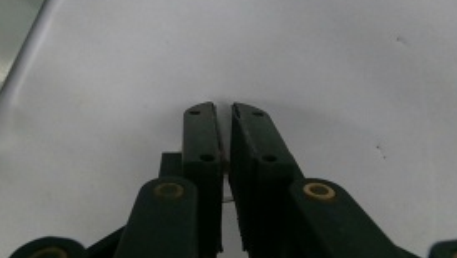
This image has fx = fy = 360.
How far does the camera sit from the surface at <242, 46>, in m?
roughly 0.11 m
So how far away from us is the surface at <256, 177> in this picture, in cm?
roughly 7 cm
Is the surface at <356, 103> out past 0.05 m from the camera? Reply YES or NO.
YES
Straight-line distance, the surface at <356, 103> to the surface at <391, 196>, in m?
roughly 0.03 m
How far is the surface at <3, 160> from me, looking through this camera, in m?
roughly 0.11 m
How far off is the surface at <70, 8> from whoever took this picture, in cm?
roughly 10 cm
